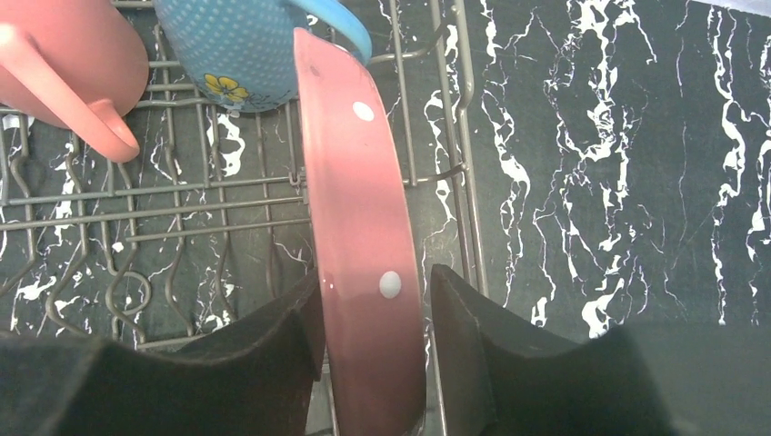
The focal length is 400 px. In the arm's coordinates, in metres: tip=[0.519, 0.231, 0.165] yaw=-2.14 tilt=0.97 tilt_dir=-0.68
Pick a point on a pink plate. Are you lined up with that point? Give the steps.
Pink plate: at (359, 199)
Going straight down, the gripper lands at: (381, 272)
Error right in the image ≈ -0.013 m
Error up in the image ≈ 0.022 m
Image right, in the arm's axes = (cos(yaw), sin(yaw)) = (cos(-2.14), sin(-2.14)) = (-0.539, -0.842)
Image up, in the arm's axes = (-sin(yaw), cos(yaw)) = (0.842, -0.539)
Move = error right × image right + error up × image up = -0.013 × (-0.539, -0.842) + 0.022 × (0.842, -0.539) = (0.026, -0.001) m
Goal = tip + move = (0.519, 0.231) + (0.026, -0.001) = (0.545, 0.230) m
Length of the move = √(0.026² + (-0.001)²) = 0.026 m
Lined up (within 0.02 m)? 0.026 ≥ 0.02, so no
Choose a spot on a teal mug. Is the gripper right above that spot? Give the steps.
Teal mug: at (241, 45)
Going straight down, the gripper lands at: (381, 272)
Error right in the image ≈ -0.063 m
Error up in the image ≈ 0.113 m
Image right, in the arm's axes = (cos(yaw), sin(yaw)) = (cos(-2.14), sin(-2.14)) = (-0.539, -0.842)
Image up, in the arm's axes = (-sin(yaw), cos(yaw)) = (0.842, -0.539)
Move = error right × image right + error up × image up = -0.063 × (-0.539, -0.842) + 0.113 × (0.842, -0.539) = (0.129, -0.008) m
Goal = tip + move = (0.519, 0.231) + (0.129, -0.008) = (0.648, 0.223) m
Length of the move = √(0.129² + (-0.008)²) = 0.129 m
Lined up (within 0.02 m)? 0.129 ≥ 0.02, so no
